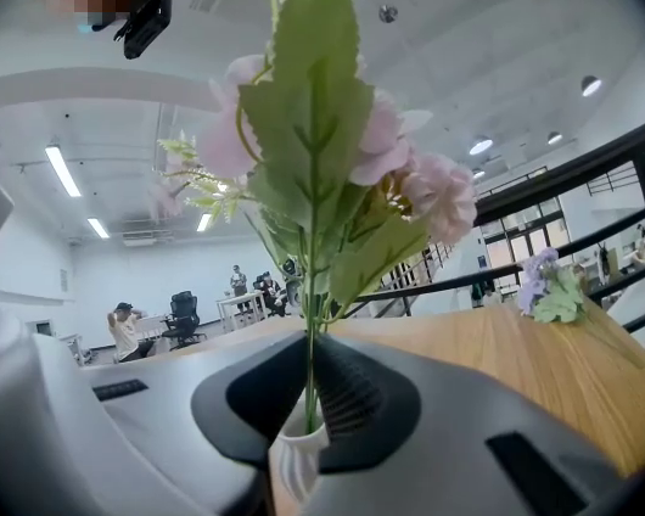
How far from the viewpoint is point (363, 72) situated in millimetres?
1963

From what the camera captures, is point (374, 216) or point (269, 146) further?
point (374, 216)

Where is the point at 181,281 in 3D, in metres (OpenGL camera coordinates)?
(-3.975, -0.755, -4.452)

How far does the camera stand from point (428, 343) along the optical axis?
341 millimetres

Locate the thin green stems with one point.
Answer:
[310,387]

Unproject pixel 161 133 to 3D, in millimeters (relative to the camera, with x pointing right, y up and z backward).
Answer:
(-2314, 1737, -1729)

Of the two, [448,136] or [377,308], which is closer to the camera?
[377,308]

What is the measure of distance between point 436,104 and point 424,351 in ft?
15.170

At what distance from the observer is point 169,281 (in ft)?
13.965

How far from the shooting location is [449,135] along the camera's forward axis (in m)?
3.729

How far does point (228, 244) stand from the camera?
5.405 m

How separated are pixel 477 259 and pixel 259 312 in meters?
6.405

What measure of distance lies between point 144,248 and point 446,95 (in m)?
8.267

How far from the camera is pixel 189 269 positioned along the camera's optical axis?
4625mm

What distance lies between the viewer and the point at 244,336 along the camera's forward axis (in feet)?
2.475

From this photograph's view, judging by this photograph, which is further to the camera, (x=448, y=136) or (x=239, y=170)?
(x=448, y=136)

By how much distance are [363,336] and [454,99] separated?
15.833ft

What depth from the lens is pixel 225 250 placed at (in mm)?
5330
